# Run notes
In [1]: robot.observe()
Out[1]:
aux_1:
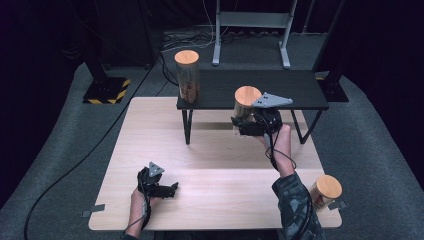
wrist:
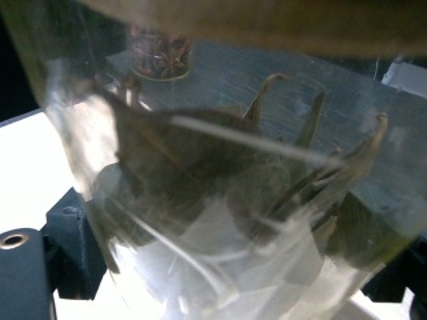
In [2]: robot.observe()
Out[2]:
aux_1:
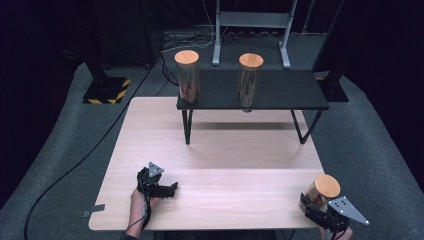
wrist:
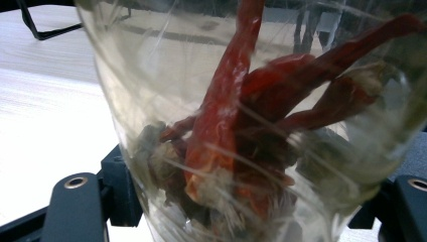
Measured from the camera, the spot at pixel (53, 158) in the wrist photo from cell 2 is 6.8in away.
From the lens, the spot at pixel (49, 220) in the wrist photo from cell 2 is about 2.0in away.
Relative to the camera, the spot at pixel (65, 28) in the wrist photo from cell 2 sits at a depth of 17.6in.
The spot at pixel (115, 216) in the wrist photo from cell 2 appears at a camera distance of 2.8in.
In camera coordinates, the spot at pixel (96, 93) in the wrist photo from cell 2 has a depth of 10.0in.
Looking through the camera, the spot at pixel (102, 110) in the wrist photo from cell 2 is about 8.9in away.
